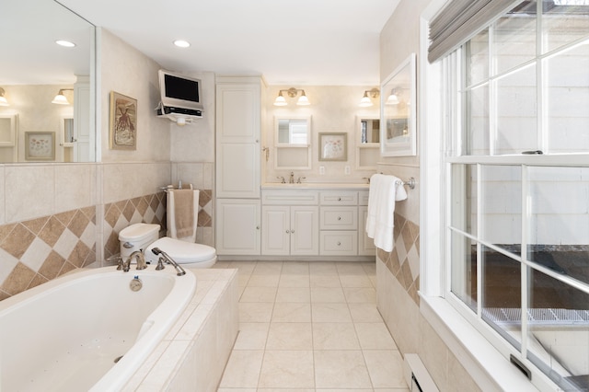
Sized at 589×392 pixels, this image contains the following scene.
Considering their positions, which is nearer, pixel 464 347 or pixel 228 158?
pixel 464 347

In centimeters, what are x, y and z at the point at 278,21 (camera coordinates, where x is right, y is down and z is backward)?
(-12, -131, -245)

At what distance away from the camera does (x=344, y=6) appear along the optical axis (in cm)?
221

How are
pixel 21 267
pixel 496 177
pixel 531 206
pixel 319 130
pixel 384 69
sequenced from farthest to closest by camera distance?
pixel 319 130 > pixel 384 69 > pixel 21 267 > pixel 496 177 > pixel 531 206

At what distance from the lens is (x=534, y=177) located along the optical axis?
3.35 ft

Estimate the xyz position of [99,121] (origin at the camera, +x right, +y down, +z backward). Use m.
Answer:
(-1.50, -0.57, -2.52)

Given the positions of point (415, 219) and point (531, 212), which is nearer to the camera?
point (531, 212)

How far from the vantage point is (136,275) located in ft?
6.55

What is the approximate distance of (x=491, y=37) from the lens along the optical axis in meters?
1.26

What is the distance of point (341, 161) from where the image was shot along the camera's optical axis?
14.4 ft

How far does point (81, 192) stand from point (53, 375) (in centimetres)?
119

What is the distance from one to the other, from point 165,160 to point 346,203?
214 cm

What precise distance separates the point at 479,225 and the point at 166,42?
9.38 feet

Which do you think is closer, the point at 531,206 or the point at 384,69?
the point at 531,206

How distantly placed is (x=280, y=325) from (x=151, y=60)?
9.29 ft

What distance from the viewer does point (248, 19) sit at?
7.97 ft

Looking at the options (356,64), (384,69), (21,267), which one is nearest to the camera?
(21,267)

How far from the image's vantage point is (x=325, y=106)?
14.4 feet

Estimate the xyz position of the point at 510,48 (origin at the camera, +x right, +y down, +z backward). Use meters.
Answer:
(0.76, -0.52, -1.16)

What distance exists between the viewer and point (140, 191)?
308 centimetres

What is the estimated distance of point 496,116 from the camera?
1.24 metres

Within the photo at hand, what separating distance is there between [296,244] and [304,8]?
2.53 metres

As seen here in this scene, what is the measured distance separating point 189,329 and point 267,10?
2.08 metres
